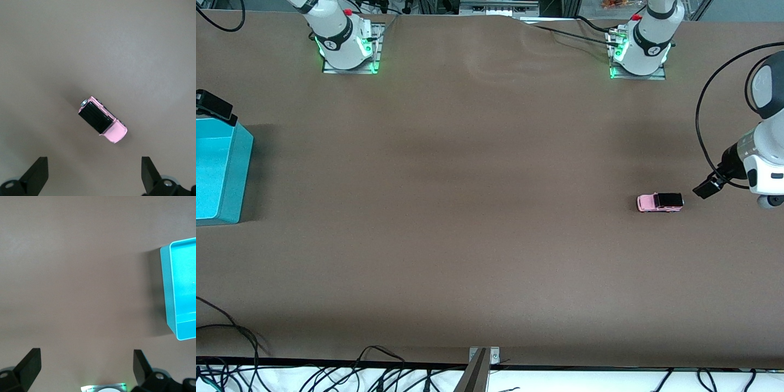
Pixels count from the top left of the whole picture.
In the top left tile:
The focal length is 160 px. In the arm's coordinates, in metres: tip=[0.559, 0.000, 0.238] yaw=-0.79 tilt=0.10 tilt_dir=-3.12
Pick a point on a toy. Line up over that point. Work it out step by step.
Toy: pixel (103, 119)
Where the gripper would land: (106, 112)
Gap right in the image ≈ -0.008 m
Gap up in the image ≈ -0.012 m
Image right, in the arm's axes = (cos(yaw), sin(yaw)) = (cos(-0.79), sin(-0.79)) = (0.704, -0.710)
Image up, in the arm's axes = (-sin(yaw), cos(yaw)) = (0.710, 0.704)
Move = gap right * image right + gap up * image up = -0.008 * (0.704, -0.710) + (-0.012) * (0.710, 0.704) = (-0.014, -0.003) m
New position = tip + move = (0.559, 0.000) + (-0.014, -0.003) = (0.545, -0.003) m
Length of the move = sqrt((-0.014)^2 + (-0.003)^2) = 0.014 m
Lined up already (within 0.02 m)? 0.014 < 0.02, so yes
